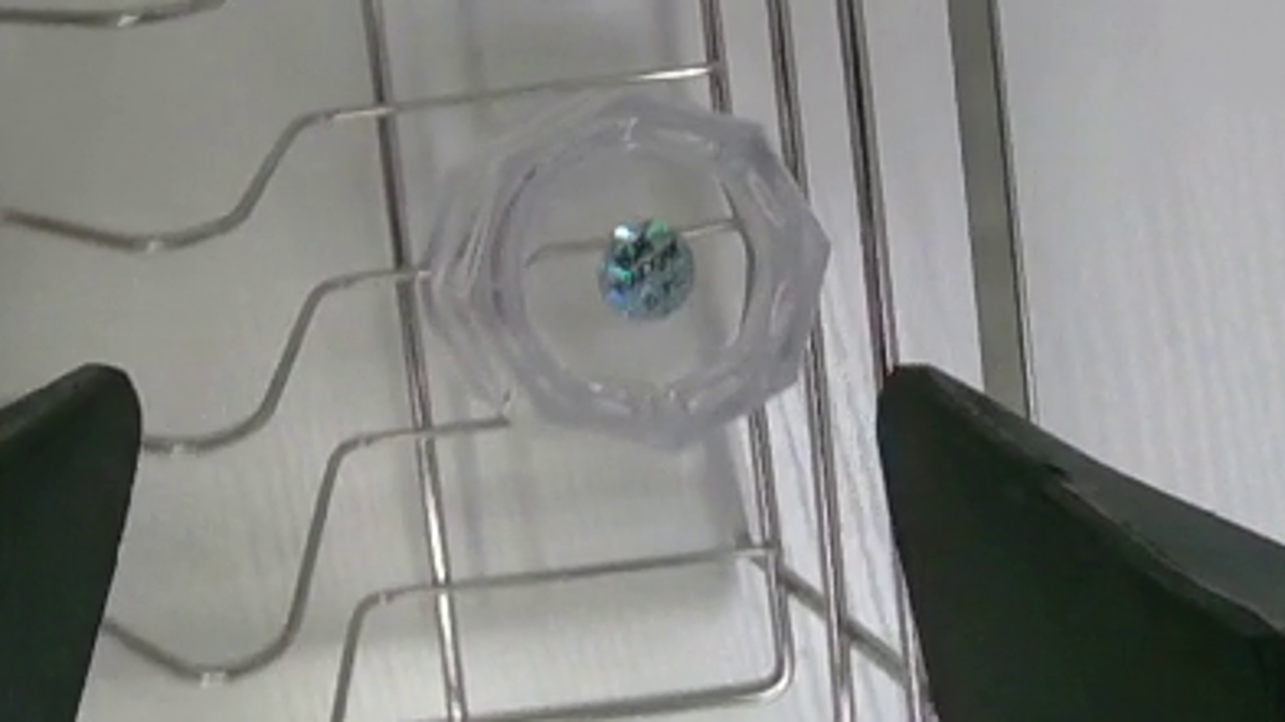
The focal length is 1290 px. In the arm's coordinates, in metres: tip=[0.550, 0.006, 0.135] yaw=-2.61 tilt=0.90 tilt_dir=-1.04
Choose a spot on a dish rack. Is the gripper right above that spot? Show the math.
Dish rack: at (459, 694)
Spot straight below the gripper: (506, 367)
Offset right in the picture ~ -0.010 m
Offset up in the picture ~ -0.076 m
Picture right, in the arm's axes = (cos(yaw), sin(yaw)) = (cos(-2.61), sin(-2.61)) = (-0.862, -0.507)
Picture up, in the arm's axes = (-sin(yaw), cos(yaw)) = (0.507, -0.862)
Move = offset right * picture right + offset up * picture up = -0.010 * (-0.862, -0.507) + (-0.076) * (0.507, -0.862) = (-0.030, 0.071) m
New position = tip + move = (0.550, 0.006) + (-0.030, 0.071) = (0.520, 0.077) m
Distance to move = sqrt((-0.030)**2 + 0.071**2) = 0.077 m
Lined up (within 0.02 m)? 0.077 >= 0.02, so no
